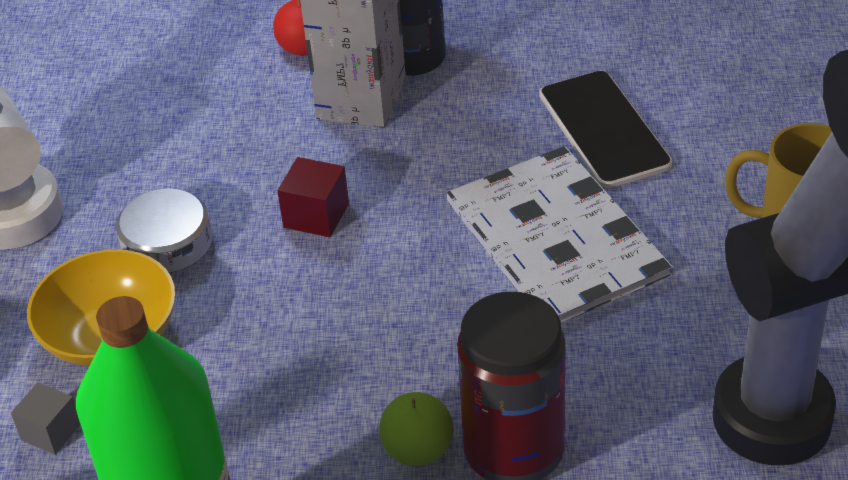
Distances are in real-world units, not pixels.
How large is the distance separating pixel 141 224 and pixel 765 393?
0.584 metres

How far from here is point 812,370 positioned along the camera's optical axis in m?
1.246

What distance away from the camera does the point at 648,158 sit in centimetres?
154.3

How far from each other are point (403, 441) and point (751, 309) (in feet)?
0.956

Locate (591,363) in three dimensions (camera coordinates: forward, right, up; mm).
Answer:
(1376, 143, -105)

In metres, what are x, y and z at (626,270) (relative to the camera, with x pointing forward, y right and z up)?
(1.435, 0.180, -0.027)

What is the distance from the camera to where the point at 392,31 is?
1.584 m

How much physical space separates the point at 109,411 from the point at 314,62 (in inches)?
23.99

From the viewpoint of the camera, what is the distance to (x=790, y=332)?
1.203 metres

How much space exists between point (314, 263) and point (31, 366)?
0.267 meters

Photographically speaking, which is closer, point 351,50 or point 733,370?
point 733,370

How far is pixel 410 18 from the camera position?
160.8 cm

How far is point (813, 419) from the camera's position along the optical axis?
1.276m

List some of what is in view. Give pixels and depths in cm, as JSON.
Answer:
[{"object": "phone", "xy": [605, 129], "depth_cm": 157.6}, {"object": "bowl", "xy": [83, 293], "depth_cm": 145.0}]

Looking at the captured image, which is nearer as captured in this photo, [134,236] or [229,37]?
[134,236]

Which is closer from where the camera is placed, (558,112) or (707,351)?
(707,351)

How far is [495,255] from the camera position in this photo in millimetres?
1459

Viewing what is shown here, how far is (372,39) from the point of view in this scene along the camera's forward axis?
1.530m
